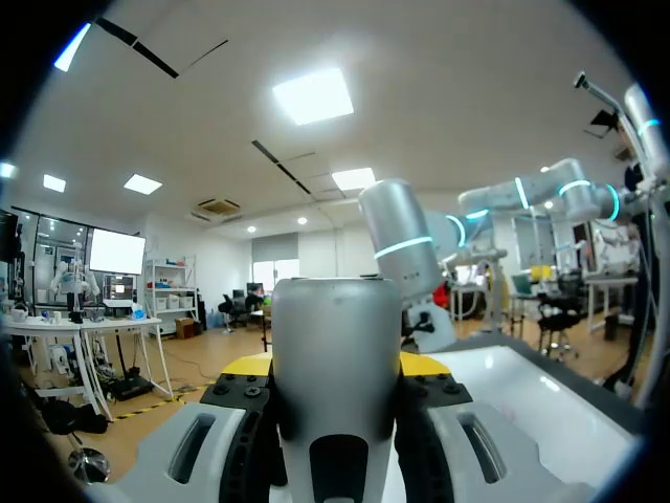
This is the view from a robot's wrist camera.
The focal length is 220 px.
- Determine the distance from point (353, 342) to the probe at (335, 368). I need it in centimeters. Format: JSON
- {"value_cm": 1}
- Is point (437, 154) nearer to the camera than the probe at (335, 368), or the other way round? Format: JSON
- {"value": "probe at (335, 368)"}
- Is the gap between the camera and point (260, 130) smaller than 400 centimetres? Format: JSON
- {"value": true}
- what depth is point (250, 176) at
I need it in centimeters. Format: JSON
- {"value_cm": 295}
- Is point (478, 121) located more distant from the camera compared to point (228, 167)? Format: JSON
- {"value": false}
